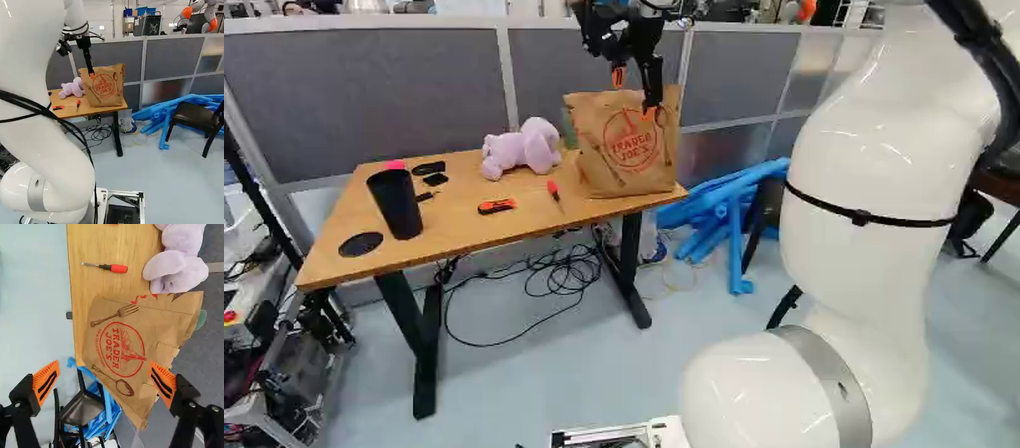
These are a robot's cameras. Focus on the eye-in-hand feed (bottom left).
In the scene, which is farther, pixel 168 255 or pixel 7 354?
pixel 7 354

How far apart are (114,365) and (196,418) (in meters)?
0.30

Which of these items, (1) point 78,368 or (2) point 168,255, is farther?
(1) point 78,368

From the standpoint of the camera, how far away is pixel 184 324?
0.24 metres

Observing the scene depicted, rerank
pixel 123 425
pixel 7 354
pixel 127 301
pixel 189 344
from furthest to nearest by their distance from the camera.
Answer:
1. pixel 123 425
2. pixel 7 354
3. pixel 189 344
4. pixel 127 301

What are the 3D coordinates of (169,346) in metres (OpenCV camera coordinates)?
(0.131, 0.025, 0.265)

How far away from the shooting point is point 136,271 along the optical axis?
1.559 ft

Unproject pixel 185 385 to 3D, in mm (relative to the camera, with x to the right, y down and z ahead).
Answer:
(81, 55, 126)

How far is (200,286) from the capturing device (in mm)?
606

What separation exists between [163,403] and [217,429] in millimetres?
1036

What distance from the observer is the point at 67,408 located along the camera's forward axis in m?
1.03

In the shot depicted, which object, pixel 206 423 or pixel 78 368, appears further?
pixel 78 368

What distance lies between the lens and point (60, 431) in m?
0.98

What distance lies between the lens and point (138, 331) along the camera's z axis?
12.22 inches

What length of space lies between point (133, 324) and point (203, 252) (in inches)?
24.03

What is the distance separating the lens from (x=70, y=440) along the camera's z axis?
117.6 centimetres

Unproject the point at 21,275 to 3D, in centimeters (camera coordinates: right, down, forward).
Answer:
(-71.3, -47.9, 83.3)

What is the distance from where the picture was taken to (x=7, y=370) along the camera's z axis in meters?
1.04

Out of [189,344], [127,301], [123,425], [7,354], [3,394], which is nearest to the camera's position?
[127,301]

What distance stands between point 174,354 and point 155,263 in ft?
1.11

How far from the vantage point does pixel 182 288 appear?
0.41 meters

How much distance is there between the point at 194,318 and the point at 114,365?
26.3 cm

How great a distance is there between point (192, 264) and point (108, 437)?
7.406 ft
